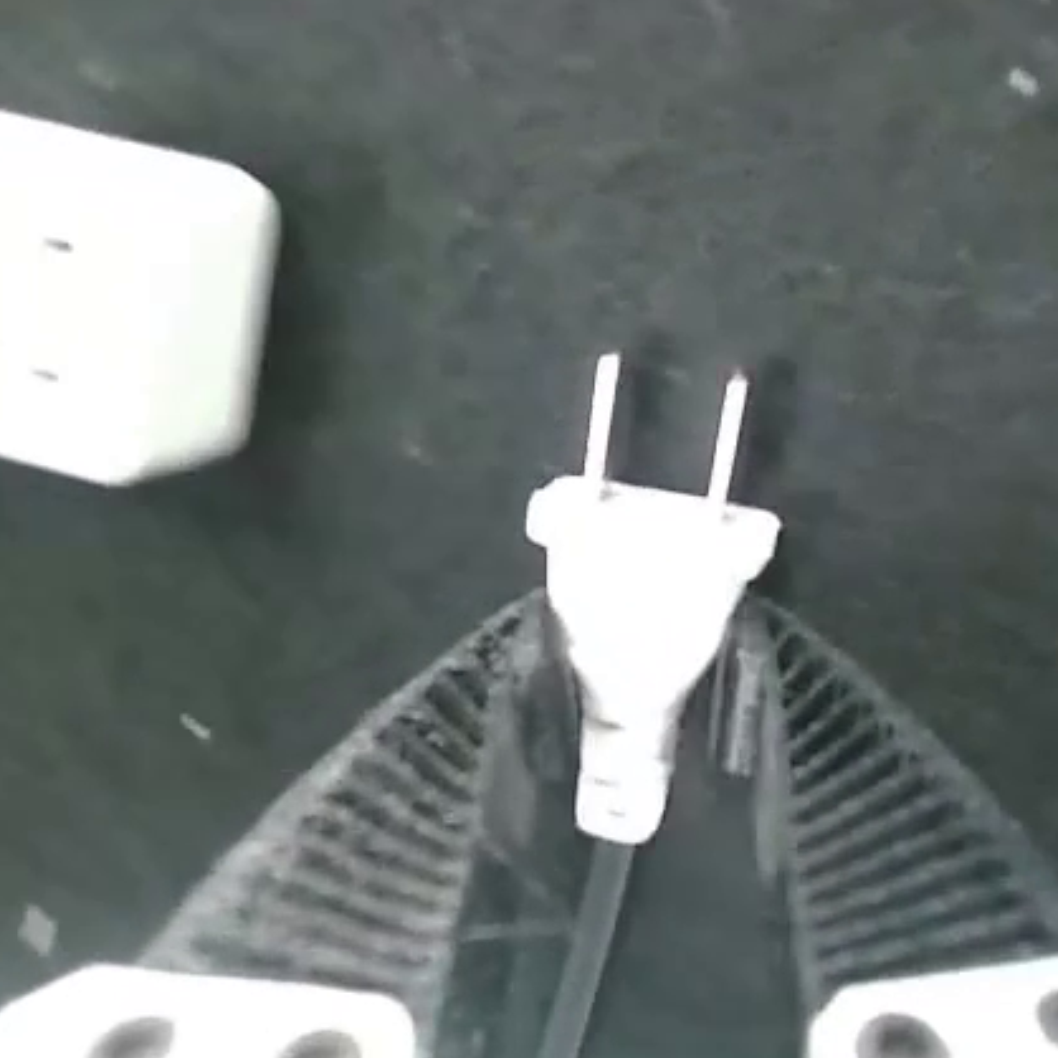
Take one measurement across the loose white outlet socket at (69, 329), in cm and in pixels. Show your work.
Physical size ≈ 3.0 cm
Edge pixels: (47, 470), (100, 135)
Size in pixels = √((100 - 47)² + (470 - 135)²) = 339 px
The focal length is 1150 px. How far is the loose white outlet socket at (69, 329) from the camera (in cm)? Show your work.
Distance = focal length · physical size / size in pixels = 1150 · 3.0 / 339 = 10.2 cm
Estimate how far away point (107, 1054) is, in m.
0.074
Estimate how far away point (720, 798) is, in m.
0.123
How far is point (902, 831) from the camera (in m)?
0.094
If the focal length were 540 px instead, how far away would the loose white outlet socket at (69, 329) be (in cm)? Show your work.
Distance = focal length · physical size / size in pixels = 540 · 3.0 / 339 = 4.8 cm
